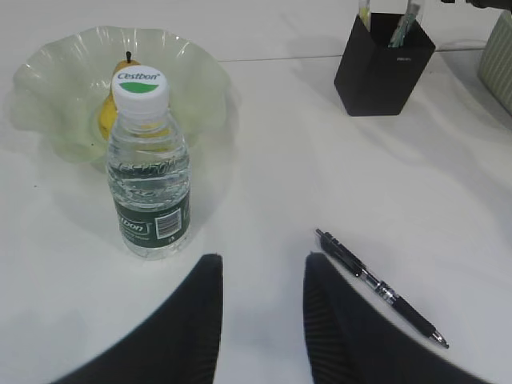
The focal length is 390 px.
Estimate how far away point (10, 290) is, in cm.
32.0
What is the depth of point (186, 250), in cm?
36.2
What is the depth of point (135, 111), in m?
0.23
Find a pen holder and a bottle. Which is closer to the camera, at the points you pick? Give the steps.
Pen holder: at (378, 76), depth ≈ 46.4 cm
Bottle: at (148, 163), depth ≈ 25.9 cm
Depths: 25.9 < 46.4
Answer: bottle
